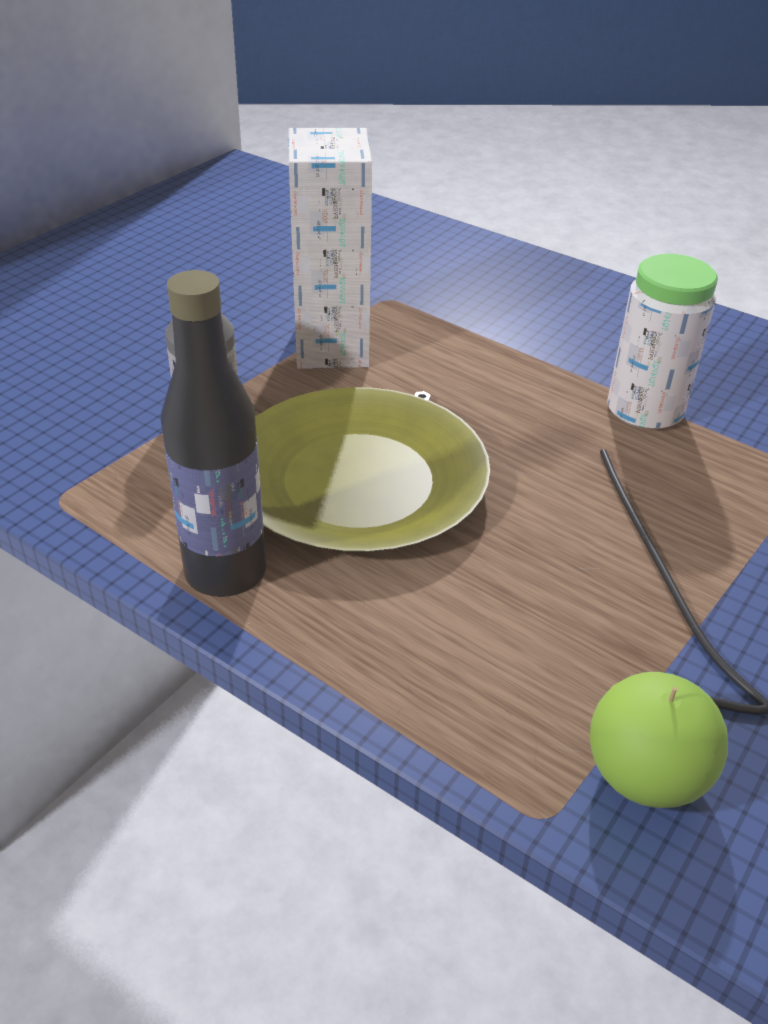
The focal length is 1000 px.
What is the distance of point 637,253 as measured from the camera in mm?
3080

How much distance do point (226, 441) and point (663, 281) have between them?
0.386 metres

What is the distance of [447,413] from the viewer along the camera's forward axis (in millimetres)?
846

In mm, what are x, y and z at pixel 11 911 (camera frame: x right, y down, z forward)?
(-542, 581, 1448)

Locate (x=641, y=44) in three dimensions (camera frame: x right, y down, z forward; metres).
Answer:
(1.016, -1.845, 3.928)

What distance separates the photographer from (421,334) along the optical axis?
983mm

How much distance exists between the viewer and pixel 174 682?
5.713 ft

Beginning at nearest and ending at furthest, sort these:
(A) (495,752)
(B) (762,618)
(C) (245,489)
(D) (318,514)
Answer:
(A) (495,752), (C) (245,489), (B) (762,618), (D) (318,514)

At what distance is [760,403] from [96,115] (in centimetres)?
78.5

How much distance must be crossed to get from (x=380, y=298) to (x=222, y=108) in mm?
437

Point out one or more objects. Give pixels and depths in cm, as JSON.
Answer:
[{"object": "jar", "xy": [662, 340], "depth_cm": 80.8}]

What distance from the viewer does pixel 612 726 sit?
1.839 ft

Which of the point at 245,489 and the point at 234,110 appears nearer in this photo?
the point at 245,489

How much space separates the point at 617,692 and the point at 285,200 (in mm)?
840

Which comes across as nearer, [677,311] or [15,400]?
[677,311]

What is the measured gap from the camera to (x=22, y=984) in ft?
4.495

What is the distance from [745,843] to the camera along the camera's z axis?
0.571 m

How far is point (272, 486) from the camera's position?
0.789m
